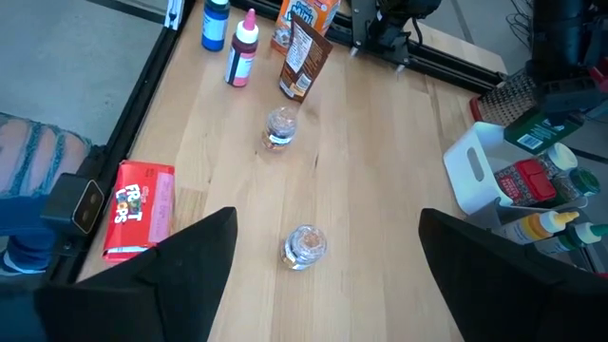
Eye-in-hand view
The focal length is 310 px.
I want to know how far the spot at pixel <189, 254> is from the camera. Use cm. It's roughly 7.1 cm from the lens.
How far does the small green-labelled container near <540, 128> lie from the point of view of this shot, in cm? Close to 45.2 cm.
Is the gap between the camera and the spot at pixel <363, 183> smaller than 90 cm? yes
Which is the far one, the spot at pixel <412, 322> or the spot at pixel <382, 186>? My answer is the spot at pixel <382, 186>.
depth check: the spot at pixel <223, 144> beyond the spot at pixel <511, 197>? no
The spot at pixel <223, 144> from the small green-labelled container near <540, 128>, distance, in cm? Straight line: 45.9 cm.
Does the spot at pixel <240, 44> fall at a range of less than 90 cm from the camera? yes
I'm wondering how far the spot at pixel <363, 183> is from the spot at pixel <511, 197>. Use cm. It comes to 24.2 cm.
